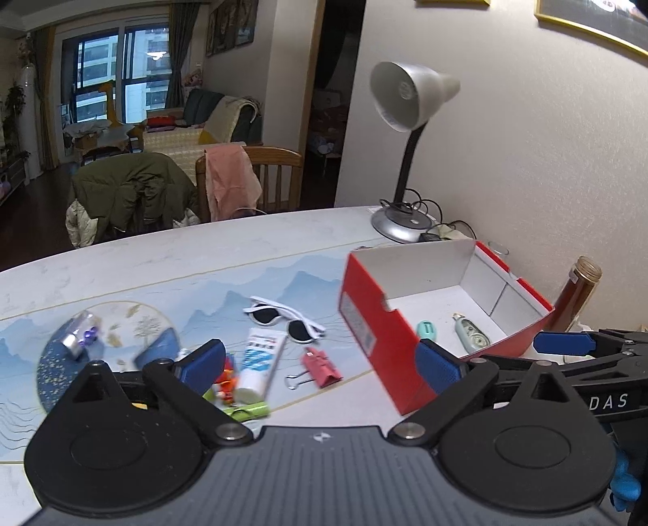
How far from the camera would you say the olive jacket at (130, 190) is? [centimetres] 107.5 cm
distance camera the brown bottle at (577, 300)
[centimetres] 40.0 cm
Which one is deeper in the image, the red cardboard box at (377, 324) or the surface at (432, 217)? the surface at (432, 217)
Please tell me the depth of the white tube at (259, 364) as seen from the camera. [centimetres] 35.2 cm
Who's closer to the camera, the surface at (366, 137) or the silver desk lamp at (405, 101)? the silver desk lamp at (405, 101)
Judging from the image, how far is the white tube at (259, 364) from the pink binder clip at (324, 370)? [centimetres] 8.0 cm
